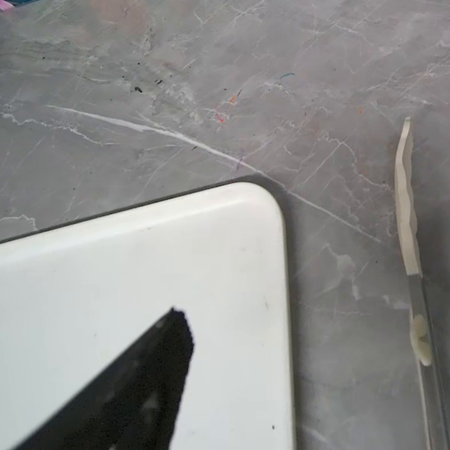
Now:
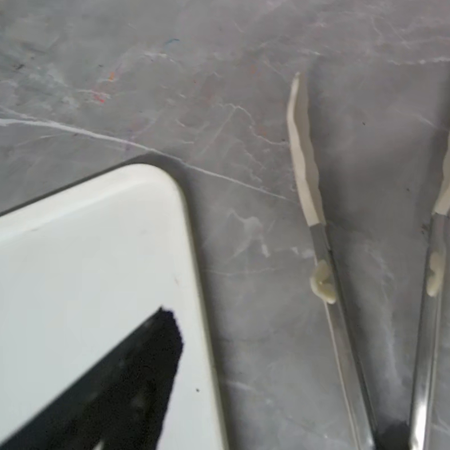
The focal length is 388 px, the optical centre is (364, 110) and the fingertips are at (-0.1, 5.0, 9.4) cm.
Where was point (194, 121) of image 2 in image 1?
[301, 151]
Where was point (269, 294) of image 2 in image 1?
[356, 340]
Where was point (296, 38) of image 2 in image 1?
[404, 84]
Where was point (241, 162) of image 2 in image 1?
[341, 197]
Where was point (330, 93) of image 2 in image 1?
[435, 142]
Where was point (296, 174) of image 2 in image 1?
[399, 218]
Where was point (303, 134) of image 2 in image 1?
[408, 178]
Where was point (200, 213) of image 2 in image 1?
[297, 241]
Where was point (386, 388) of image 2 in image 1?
out of view
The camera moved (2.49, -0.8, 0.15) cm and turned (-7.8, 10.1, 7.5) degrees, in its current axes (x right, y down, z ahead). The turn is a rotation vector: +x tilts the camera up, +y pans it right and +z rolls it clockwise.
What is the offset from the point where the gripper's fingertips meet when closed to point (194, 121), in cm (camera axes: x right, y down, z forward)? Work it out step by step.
Same point in image 1: (301, 151)
Lens distortion: small
Corrected for the turn = (301, 151) rotated by (7.8, -10.1, -7.5) degrees = (231, 111)
Parallax in x = 231 - 194 = 37 px
Pixels from centre = 231 - 364 = -133 px
Depth = (focal length * move right - pixels from centre * move ahead) / parallax = (388 * 2.49 - (-133) * 0.15) / 37 = (966.12 - (-19.95)) / 37 = 986.07 / 37 = 26.7 cm
Right of the camera = (x - centre x) * depth / focal length = (194 - 364) * 26.7 / 388 = -11.7 cm
Down from the camera = (y - centre y) * depth / focal length = (121 - 110) * 26.7 / 388 = 0.8 cm
From the fingertips = (right, down, depth) - fingertips = (-11.7, 0.8, 26.7) - (-0.1, 5.0, 9.4) = (-11.6, -4.2, 17.3) cm
Would closing now pinch that exact spot? no
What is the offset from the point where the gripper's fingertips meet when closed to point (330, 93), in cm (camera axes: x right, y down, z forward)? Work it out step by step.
Same point in image 1: (435, 142)
Lens distortion: small
Corrected for the turn = (435, 142) rotated by (7.8, -10.1, -7.5) degrees = (366, 84)
Parallax in x = 366 - 330 = 36 px
Pixels from centre = 366 - 364 = 2 px
Depth = (focal length * move right - pixels from centre * move ahead) / parallax = (388 * 2.49 - 2 * 0.15) / 36 = (966.12 - 0.3) / 36 = 965.82 / 36 = 26.8 cm
Right of the camera = (x - centre x) * depth / focal length = (330 - 364) * 26.8 / 388 = -2.3 cm
Down from the camera = (y - centre y) * depth / focal length = (93 - 110) * 26.8 / 388 = -1.2 cm
From the fingertips = (right, down, depth) - fingertips = (-2.3, -1.2, 26.8) - (-0.1, 5.0, 9.4) = (-2.2, -6.2, 17.4) cm
Would closing now pinch that exact spot? no
